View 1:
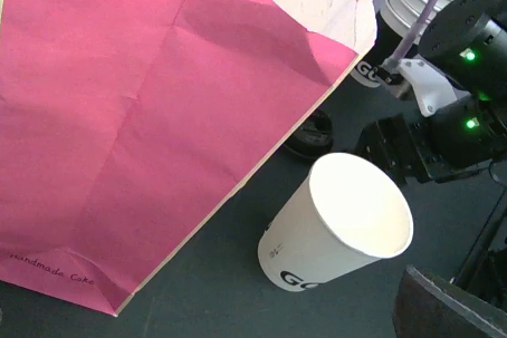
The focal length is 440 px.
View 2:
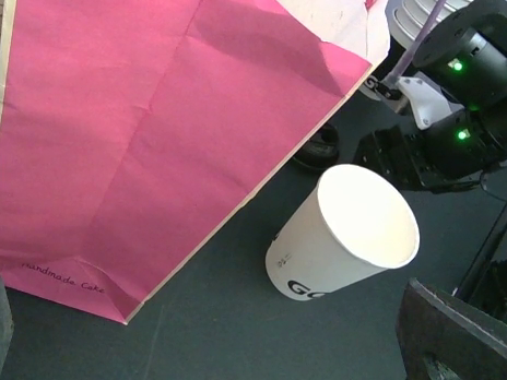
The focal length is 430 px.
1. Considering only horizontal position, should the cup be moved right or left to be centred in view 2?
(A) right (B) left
B
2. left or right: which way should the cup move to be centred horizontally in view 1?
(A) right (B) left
B
